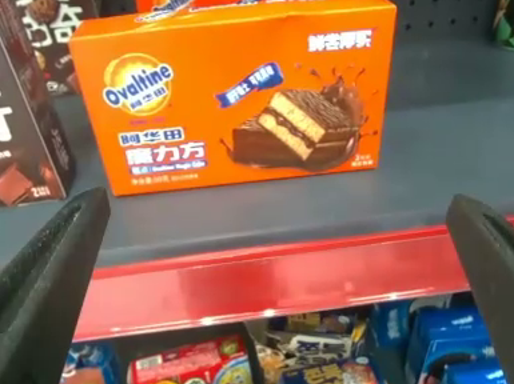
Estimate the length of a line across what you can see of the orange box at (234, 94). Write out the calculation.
Physical size ≈ 17.6 cm
Endpoints: (88, 109), (388, 79)
Apparent size = sqrt((388 - 88)^2 + (109 - 79)^2) = 301 px
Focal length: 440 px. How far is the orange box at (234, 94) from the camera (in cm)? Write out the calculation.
Distance = focal length * physical size / apparent size = 440 * 17.6 / 301 = 25.7 cm
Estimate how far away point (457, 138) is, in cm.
32.1
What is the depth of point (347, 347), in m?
0.512
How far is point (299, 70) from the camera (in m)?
0.249
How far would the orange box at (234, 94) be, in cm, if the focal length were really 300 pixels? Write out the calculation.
Distance = focal length * physical size / apparent size = 300 * 17.6 / 301 = 17.5 cm
